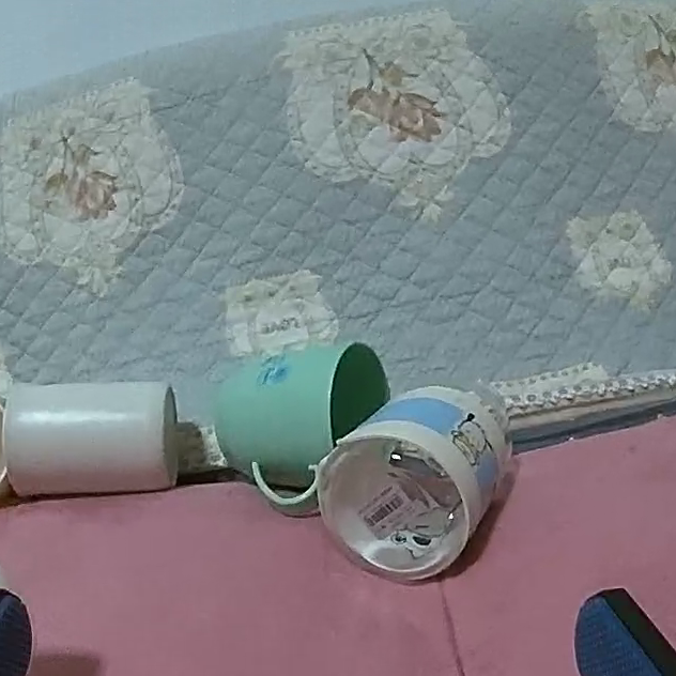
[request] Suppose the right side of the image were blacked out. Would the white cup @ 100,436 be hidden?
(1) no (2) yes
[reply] 1
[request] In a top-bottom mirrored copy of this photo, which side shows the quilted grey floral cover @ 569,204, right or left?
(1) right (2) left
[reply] 1
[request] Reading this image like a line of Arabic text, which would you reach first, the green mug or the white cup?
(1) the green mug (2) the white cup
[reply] 1
